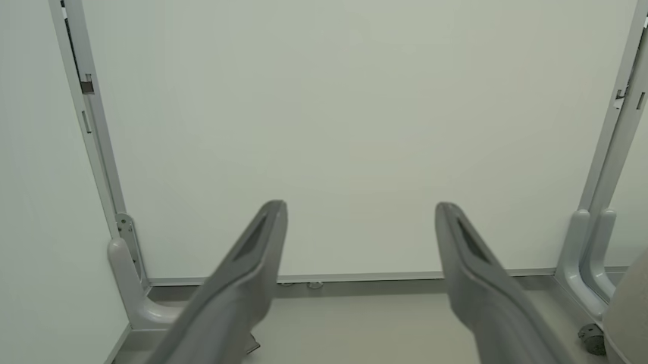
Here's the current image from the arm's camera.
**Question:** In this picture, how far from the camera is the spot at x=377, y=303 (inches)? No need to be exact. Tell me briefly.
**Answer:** From the lens, the spot at x=377, y=303 is about 34 inches away.

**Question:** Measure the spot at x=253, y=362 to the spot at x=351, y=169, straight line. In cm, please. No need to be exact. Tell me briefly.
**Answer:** Measured point to point, the spot at x=253, y=362 and the spot at x=351, y=169 are 42 centimeters apart.

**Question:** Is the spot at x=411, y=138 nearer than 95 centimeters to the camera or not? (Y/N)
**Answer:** Y

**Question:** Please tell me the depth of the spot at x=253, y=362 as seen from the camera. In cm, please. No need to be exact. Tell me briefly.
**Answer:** From where the picture was taken, the spot at x=253, y=362 is about 71 centimeters away.

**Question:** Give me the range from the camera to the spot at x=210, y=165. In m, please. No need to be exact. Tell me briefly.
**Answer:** The estimated depth of the spot at x=210, y=165 from the camera is 0.72 meters.

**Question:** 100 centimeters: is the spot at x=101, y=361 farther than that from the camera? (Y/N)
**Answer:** N

